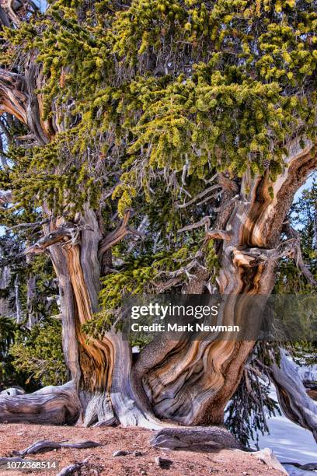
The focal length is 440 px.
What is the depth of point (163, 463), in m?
4.50
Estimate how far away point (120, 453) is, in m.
4.67
